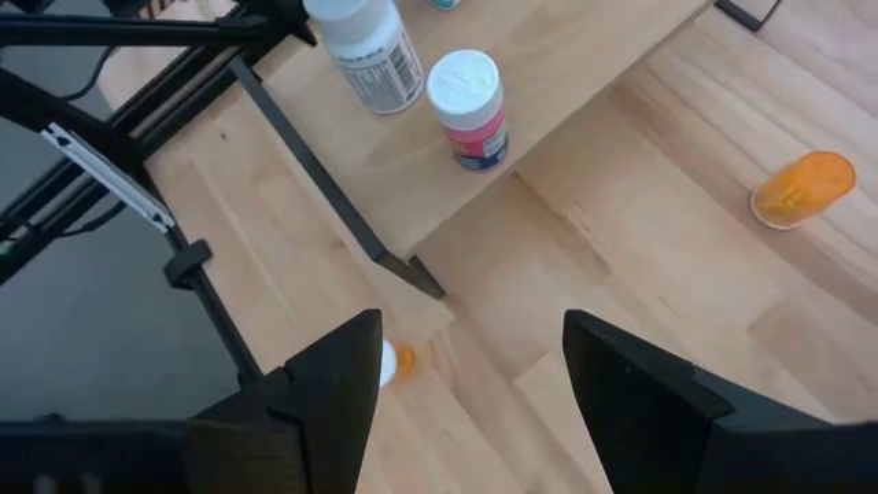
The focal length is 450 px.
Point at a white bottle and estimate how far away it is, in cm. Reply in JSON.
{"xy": [366, 51], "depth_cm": 26.7}
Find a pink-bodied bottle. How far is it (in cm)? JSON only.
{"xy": [468, 106], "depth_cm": 22.7}
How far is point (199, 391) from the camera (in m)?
1.372
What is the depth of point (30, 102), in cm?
44.4
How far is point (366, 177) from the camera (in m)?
0.319
